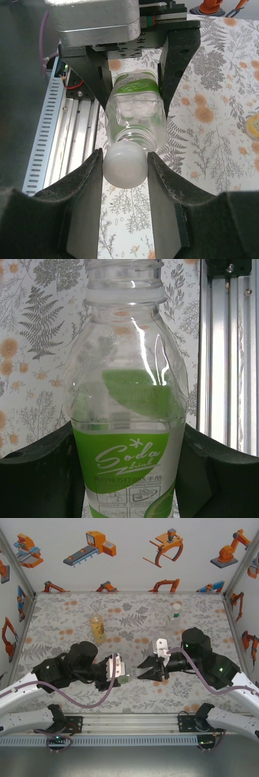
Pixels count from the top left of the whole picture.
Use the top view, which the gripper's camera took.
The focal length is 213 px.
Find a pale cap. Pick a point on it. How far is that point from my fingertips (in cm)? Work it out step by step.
Where the fingertips would meet: at (126, 155), depth ≈ 14.9 cm
Pale cap: at (125, 166), depth ≈ 13.9 cm
Ahead = object depth - fingertip depth = 13.9 - 14.9 = -1.0 cm
Right of the fingertips ≈ -0.1 cm
Down from the fingertips ≈ 0.6 cm
Distance = √(ahead² + right² + down²) = √((-1.0)² + (-0.1)² + 0.6²) = 1.2 cm
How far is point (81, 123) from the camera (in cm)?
49.0
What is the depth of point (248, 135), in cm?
49.9
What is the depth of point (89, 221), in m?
0.092
